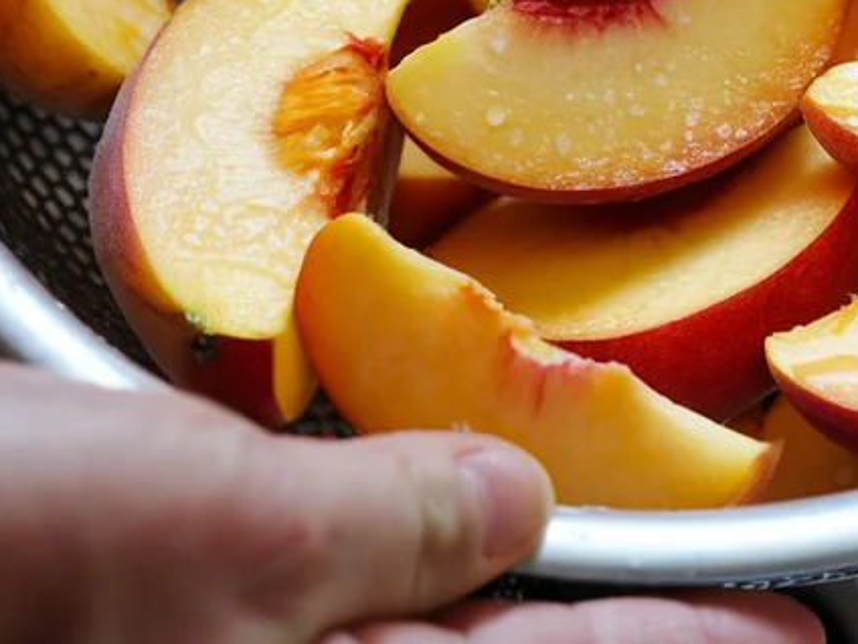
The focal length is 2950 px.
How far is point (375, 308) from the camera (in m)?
0.39
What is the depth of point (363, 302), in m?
0.39
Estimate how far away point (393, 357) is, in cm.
38.9
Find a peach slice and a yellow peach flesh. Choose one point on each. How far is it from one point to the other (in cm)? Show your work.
Peach slice: pixel (247, 156), depth ≈ 40.9 cm
Yellow peach flesh: pixel (502, 379), depth ≈ 38.6 cm
Gap in the image plane ≈ 4.5 cm
Depth gap = 40.9 - 38.6 = 2.3 cm
Distance = sqrt(gap in the image plane^2 + depth gap^2) = sqrt(4.5^2 + 2.3^2) = 5.1 cm
